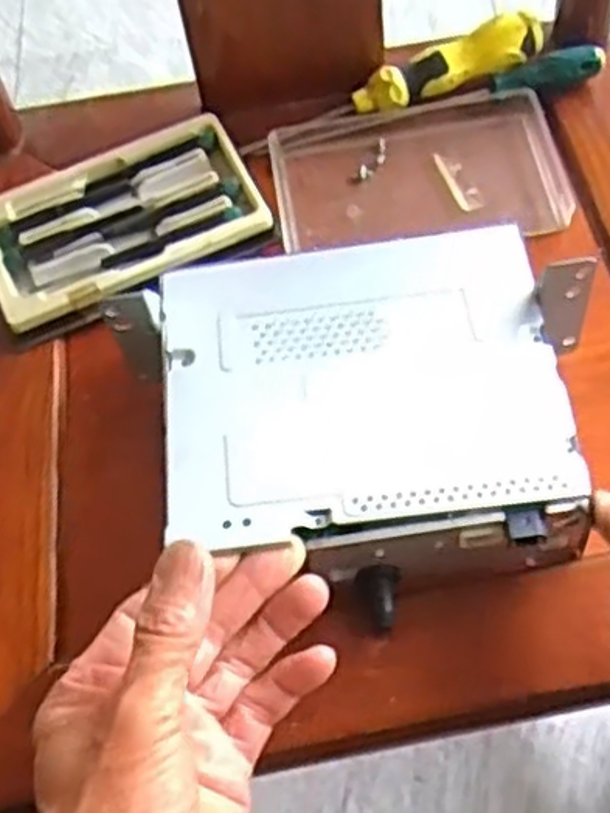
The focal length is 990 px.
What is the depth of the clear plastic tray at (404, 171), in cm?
56.7
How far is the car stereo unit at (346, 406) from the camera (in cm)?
45.8
